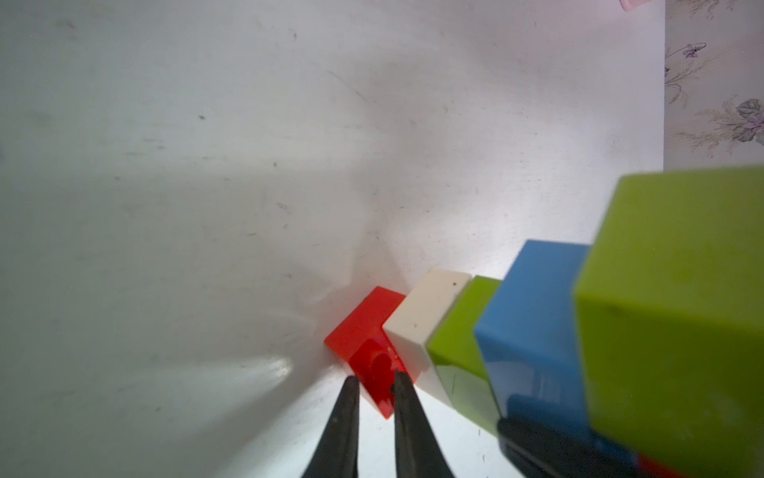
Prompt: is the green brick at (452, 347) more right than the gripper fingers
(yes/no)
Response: yes

